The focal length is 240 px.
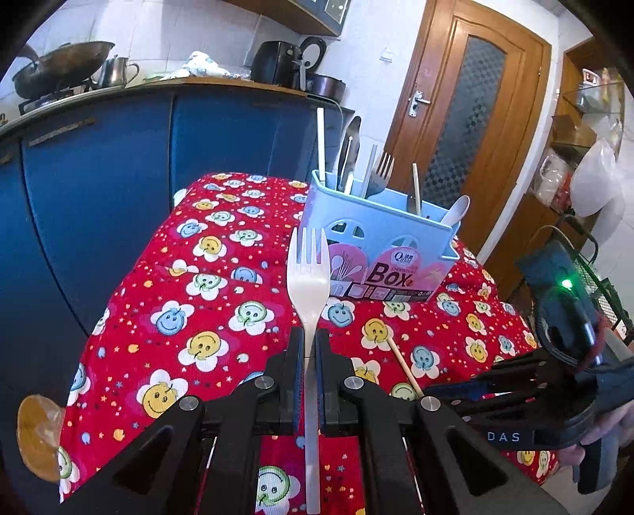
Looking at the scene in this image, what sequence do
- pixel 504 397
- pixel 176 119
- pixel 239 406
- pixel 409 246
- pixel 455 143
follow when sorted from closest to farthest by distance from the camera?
pixel 239 406 < pixel 504 397 < pixel 409 246 < pixel 176 119 < pixel 455 143

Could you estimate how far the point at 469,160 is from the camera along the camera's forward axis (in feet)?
3.751

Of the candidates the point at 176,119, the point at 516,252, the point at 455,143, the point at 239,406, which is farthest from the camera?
the point at 455,143

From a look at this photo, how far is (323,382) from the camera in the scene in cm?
8.2

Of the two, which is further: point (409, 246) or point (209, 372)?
point (409, 246)

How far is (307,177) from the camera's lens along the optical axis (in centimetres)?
130.7

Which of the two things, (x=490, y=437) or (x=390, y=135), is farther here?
(x=390, y=135)

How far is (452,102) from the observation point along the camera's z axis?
3.277ft

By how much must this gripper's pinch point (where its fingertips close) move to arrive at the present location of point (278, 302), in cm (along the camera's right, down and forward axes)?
(-3.1, -0.4, 10.3)

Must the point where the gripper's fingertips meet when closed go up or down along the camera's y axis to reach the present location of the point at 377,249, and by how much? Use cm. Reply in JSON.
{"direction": "up", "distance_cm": 5.6}

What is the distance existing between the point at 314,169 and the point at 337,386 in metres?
1.405

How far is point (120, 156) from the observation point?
1.205ft

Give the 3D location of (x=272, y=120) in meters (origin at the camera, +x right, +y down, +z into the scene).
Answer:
(-0.145, -0.560, 0.775)

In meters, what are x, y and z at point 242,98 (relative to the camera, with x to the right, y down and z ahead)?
(-0.211, -0.528, 0.587)

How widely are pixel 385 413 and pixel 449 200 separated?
1608 mm

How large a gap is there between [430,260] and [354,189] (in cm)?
11.3

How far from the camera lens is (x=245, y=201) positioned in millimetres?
385

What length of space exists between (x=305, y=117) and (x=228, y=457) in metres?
1.173

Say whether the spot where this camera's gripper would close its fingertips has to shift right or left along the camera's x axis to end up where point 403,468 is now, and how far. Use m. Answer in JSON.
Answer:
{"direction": "right", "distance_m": 0.023}

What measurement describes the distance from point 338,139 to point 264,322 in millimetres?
1472

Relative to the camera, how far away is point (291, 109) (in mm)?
830

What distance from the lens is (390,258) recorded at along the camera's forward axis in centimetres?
23.3

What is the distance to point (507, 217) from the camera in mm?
1122

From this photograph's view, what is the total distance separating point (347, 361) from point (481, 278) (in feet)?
1.355

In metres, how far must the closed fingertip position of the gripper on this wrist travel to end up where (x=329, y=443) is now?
0.088

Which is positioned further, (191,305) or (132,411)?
(191,305)

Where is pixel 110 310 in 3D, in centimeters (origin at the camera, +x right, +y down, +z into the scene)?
(-18.6, 3.6, 16.7)
